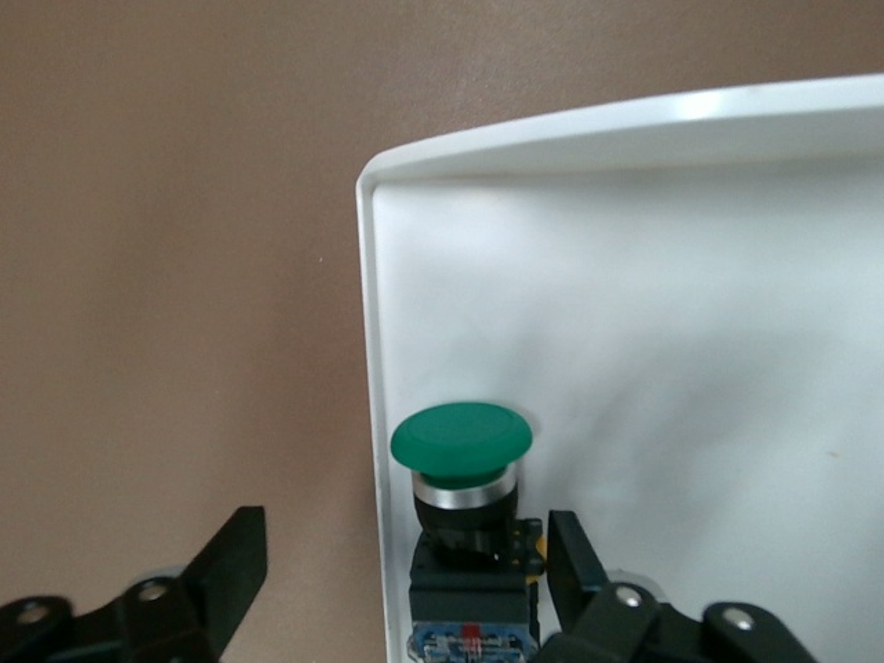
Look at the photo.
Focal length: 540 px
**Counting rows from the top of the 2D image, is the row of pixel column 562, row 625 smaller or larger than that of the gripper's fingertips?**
larger

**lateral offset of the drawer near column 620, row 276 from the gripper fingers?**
right by 6 cm

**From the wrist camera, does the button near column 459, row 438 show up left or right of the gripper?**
right

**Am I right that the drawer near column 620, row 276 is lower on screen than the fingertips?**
no

